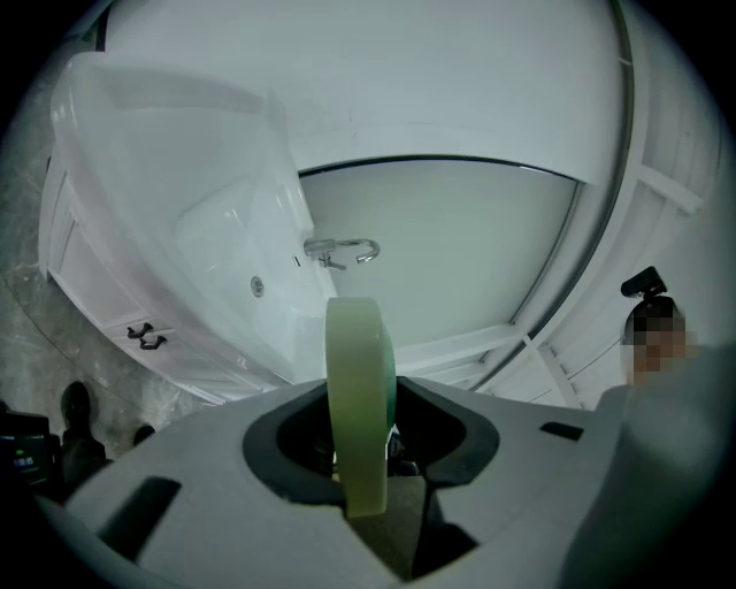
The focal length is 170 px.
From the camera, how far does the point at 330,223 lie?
0.735m

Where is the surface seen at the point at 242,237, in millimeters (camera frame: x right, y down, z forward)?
(-366, -164, 423)

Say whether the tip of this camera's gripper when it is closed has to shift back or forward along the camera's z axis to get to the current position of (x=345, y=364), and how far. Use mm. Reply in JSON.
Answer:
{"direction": "back", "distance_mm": 34}

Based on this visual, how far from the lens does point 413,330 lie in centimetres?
144.6

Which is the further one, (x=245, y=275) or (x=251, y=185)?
(x=245, y=275)

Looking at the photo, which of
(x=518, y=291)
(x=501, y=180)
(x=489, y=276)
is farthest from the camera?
(x=518, y=291)

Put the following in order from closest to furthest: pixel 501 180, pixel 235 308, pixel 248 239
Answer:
pixel 235 308 → pixel 248 239 → pixel 501 180

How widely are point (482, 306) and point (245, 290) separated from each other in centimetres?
161.4

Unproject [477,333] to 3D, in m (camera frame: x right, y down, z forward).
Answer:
(1.127, 0.401, 1.606)

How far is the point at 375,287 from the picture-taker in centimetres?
103.5

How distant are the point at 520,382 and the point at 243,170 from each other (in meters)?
2.983

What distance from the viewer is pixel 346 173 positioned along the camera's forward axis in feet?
1.972

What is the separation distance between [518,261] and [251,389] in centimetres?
162.4

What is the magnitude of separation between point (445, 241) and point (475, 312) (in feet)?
2.816

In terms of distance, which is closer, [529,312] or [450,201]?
[450,201]

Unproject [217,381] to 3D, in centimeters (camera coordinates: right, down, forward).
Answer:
(-40.4, 23.3, 34.9)

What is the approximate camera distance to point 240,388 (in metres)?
0.381

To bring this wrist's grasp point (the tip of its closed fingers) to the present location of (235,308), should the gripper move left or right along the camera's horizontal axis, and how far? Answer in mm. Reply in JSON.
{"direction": "left", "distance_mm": 364}

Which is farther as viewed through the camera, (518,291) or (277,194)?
(518,291)

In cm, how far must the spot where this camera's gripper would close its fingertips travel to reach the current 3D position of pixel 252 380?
38.9

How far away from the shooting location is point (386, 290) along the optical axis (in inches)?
42.09

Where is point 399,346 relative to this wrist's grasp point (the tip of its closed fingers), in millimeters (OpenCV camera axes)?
(287, 452, 1507)

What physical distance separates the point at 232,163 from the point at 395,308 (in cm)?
112.3

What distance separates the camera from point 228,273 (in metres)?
0.380

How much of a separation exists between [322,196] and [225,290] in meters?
0.515

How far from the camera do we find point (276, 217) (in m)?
0.444

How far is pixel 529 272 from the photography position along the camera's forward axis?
43.73 inches
